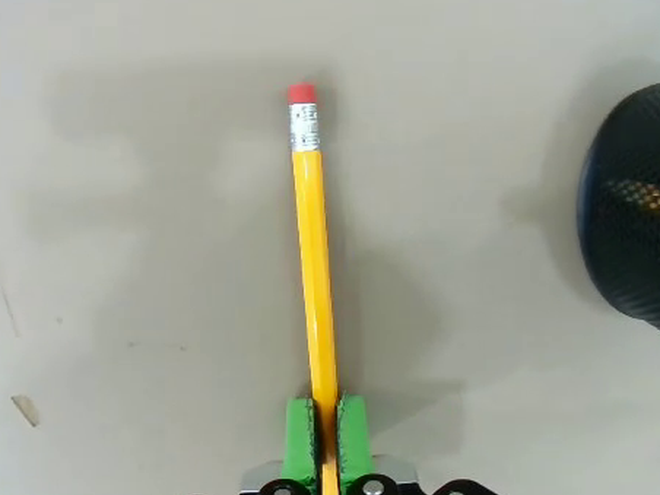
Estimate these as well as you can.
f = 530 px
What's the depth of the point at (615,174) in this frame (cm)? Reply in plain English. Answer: About 13.2 centimeters.
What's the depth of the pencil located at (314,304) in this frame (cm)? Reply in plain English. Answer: About 14.1 centimeters.
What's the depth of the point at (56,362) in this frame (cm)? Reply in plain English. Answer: About 14.6 centimeters.
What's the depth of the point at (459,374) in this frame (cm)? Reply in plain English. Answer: About 15.9 centimeters.
